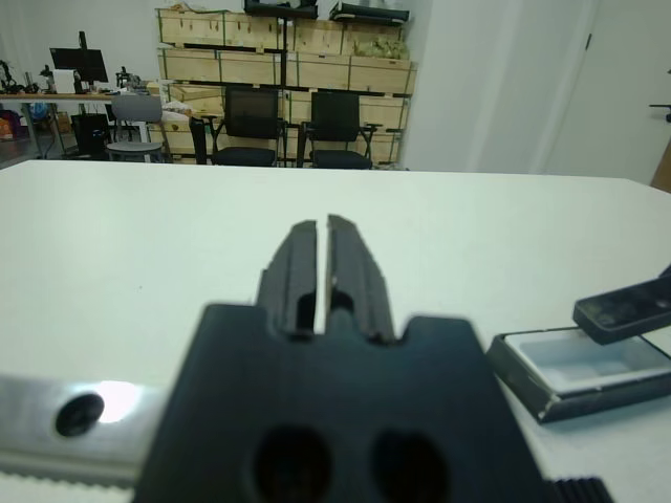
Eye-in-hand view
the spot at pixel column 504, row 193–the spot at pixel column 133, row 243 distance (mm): 612
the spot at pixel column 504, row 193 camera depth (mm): 582
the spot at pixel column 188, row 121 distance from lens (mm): 2526
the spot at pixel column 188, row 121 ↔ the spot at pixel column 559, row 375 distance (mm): 2873
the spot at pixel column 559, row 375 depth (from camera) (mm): 182
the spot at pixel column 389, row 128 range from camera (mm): 2846
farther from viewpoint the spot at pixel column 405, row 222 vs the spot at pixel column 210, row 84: spot at pixel column 210, row 84
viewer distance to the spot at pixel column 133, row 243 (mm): 325
